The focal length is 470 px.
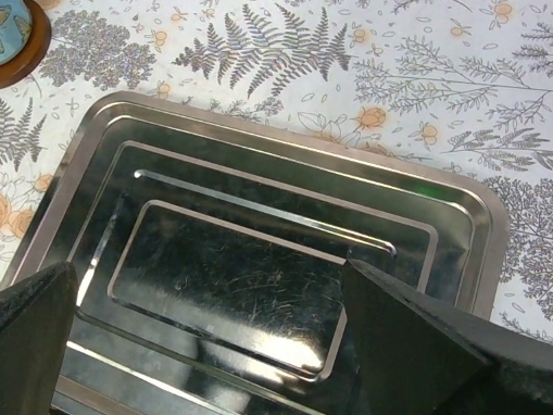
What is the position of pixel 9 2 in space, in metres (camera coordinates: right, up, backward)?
(-0.239, 0.185, -0.392)

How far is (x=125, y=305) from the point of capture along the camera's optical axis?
13.89 inches

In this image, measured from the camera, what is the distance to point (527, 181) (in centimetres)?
37.0

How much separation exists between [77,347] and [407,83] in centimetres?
33.9

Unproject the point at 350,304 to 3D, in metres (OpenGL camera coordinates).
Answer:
(0.022, -0.029, -0.146)

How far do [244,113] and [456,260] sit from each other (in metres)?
0.201

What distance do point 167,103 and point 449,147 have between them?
0.760 ft

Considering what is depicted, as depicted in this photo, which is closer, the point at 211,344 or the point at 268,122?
the point at 211,344

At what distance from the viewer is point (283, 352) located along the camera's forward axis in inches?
13.21

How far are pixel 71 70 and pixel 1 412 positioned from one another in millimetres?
411

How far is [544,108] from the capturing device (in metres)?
0.389

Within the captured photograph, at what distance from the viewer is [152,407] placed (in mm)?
326

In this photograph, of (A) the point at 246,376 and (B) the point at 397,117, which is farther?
(B) the point at 397,117

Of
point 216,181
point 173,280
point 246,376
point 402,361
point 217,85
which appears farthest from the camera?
point 217,85

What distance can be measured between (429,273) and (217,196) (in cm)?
16.8

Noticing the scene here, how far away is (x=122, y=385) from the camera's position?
33.2 centimetres

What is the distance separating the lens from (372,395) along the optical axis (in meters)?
0.128

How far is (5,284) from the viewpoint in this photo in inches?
14.20

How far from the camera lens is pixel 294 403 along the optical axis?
1.064ft

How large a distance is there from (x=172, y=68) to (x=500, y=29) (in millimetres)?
279

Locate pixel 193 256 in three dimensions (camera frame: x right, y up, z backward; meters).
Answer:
(-0.065, -0.039, -0.363)

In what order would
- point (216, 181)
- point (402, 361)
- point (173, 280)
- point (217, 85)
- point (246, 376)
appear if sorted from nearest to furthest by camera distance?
point (402, 361)
point (246, 376)
point (173, 280)
point (216, 181)
point (217, 85)
